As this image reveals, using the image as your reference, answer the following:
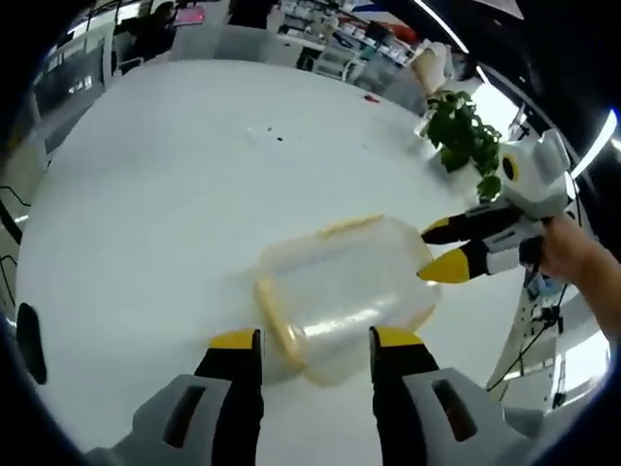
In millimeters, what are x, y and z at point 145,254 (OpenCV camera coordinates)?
(-176, 21, 158)

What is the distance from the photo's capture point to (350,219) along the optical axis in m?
0.290

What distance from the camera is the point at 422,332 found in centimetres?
23.6

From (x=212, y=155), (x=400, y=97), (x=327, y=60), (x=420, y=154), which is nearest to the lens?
(x=212, y=155)

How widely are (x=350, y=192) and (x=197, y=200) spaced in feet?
0.743

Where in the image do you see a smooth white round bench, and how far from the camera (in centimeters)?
[175, 193], 20.6 centimeters

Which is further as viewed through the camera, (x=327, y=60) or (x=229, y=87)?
(x=327, y=60)

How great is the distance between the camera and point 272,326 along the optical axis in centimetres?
17.8

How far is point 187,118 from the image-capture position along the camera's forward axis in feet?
0.924

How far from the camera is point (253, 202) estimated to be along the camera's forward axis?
0.243 meters

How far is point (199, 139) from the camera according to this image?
26.4cm

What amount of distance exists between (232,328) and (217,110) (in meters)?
0.388

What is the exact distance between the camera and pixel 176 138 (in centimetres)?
24.8

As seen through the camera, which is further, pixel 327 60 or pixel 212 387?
pixel 327 60

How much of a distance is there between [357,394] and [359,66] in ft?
9.622

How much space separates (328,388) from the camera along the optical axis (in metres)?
0.161

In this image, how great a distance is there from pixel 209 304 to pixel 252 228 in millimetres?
97

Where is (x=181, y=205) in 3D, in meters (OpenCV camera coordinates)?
(-0.156, -0.034, 0.202)
